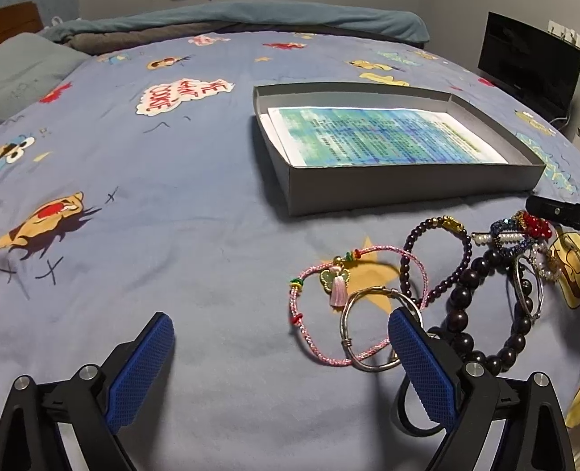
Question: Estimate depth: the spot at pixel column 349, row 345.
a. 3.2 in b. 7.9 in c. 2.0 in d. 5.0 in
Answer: d. 5.0 in

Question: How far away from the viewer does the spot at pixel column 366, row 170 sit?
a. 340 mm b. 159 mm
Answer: b. 159 mm

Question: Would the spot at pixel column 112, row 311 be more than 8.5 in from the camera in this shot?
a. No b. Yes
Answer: a. No

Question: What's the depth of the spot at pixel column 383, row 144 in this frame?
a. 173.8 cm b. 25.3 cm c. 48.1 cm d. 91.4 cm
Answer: b. 25.3 cm

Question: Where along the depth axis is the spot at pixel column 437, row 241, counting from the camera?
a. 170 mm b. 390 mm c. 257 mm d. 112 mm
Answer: a. 170 mm

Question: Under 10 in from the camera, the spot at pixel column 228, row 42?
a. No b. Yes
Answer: a. No

